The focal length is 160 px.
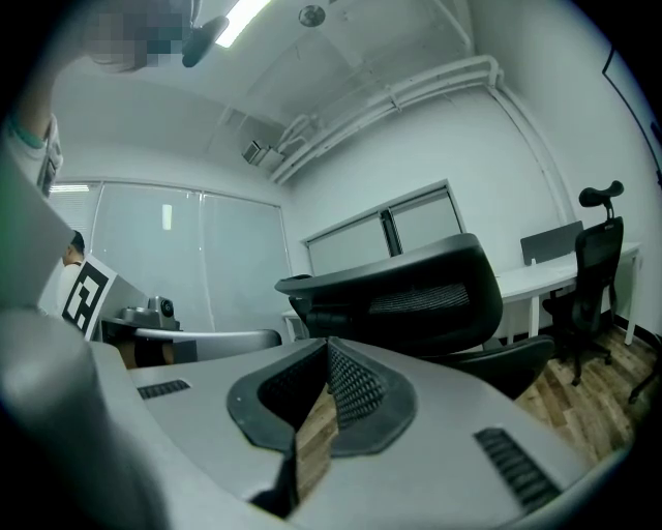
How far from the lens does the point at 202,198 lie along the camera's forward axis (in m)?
1.456

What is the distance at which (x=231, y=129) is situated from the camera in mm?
1767

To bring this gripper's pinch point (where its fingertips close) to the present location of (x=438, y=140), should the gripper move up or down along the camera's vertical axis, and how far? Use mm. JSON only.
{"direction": "up", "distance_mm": 1345}

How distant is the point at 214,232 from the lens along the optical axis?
1531 millimetres

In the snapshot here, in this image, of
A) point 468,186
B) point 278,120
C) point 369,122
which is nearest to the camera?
point 468,186

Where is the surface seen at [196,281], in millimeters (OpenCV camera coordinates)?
(-1376, 185, 1292)

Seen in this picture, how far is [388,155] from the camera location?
155.3 centimetres

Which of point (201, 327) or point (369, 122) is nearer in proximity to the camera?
point (201, 327)

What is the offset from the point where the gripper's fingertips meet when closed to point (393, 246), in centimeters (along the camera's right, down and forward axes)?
(75.2, -24.5, 168.9)

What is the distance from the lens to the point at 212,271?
1.445m

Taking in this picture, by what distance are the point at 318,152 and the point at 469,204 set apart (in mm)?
1889

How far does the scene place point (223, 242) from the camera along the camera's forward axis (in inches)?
62.97

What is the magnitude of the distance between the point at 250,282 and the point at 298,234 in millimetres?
1095

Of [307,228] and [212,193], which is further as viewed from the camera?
[307,228]

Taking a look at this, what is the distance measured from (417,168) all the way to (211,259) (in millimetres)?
2410

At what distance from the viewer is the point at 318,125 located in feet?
5.258

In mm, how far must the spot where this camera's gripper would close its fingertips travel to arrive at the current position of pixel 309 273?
2401

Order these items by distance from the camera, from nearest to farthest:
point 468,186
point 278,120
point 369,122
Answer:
point 468,186, point 369,122, point 278,120

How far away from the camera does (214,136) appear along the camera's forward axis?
157.2cm

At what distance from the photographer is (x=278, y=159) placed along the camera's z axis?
2099 millimetres

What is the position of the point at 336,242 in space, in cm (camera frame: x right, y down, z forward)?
(7.5, -28.8, 221.9)

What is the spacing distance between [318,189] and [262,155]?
3.330 ft

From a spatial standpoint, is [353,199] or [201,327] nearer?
[201,327]

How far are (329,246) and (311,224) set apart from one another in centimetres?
44.0

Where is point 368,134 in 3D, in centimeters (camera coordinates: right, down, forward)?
(48.5, -167.6, 166.8)

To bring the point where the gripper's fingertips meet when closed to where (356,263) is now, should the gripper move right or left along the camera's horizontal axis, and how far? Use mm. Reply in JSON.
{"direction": "right", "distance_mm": 335}

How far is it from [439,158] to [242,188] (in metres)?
2.426
